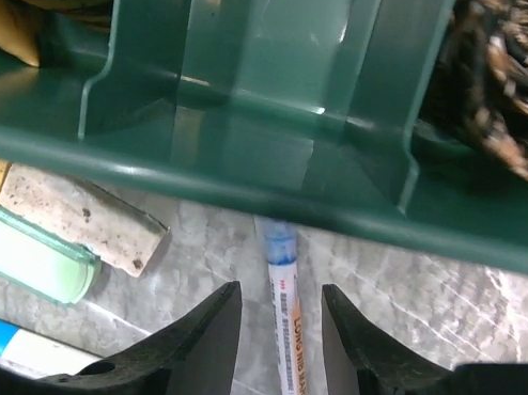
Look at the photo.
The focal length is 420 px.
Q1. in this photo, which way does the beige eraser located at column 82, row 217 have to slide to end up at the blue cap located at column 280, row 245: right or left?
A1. Right

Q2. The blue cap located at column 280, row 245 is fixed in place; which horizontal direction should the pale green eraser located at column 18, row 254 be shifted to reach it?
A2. Right

